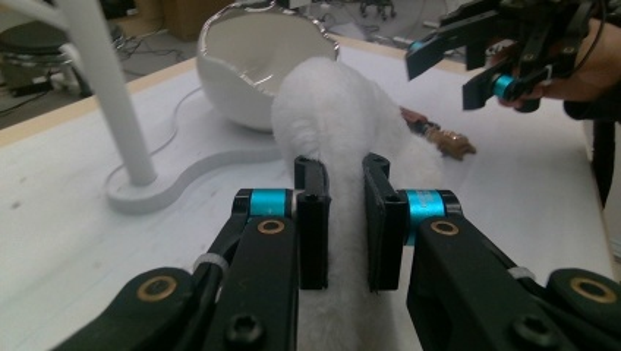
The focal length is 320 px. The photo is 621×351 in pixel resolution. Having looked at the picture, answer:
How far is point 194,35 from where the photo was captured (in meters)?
2.44

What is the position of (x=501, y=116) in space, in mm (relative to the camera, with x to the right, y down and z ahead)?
(249, -77, 412)

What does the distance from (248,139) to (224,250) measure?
9.82 inches

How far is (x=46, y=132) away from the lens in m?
0.33

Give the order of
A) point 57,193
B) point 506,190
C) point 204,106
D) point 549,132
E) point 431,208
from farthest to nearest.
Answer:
point 549,132 → point 204,106 → point 506,190 → point 57,193 → point 431,208

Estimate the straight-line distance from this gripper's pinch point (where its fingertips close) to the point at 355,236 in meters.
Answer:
0.02

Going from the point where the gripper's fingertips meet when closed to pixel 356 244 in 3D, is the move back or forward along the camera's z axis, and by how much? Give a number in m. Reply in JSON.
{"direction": "back", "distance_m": 0.020}

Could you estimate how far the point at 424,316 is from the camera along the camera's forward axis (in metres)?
0.07

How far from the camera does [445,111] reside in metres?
0.41

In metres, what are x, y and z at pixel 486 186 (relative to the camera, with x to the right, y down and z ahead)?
(0.167, 0.010, 0.300)

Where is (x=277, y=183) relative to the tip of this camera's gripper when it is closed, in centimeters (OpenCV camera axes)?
(-3.9, 0.0, 17.1)

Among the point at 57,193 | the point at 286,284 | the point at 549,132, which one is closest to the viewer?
the point at 286,284

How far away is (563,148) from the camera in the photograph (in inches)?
14.20

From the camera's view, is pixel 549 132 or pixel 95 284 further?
pixel 549 132

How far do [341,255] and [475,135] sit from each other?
0.34 m

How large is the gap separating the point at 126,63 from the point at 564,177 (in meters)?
2.37

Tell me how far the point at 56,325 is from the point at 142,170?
11.3cm

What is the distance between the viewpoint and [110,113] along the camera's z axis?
0.709 ft

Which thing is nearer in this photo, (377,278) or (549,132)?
(377,278)

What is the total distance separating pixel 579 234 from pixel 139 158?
358mm

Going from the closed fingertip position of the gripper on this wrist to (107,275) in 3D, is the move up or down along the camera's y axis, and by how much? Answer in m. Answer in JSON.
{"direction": "down", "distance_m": 0.058}

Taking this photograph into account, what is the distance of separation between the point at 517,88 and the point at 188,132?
11.17 inches

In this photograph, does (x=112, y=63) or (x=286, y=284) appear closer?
(x=286, y=284)

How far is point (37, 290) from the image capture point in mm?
196

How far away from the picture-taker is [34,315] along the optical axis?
0.18m

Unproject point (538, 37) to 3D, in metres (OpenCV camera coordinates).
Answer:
(0.164, -0.100, 0.228)

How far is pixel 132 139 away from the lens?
0.23 meters
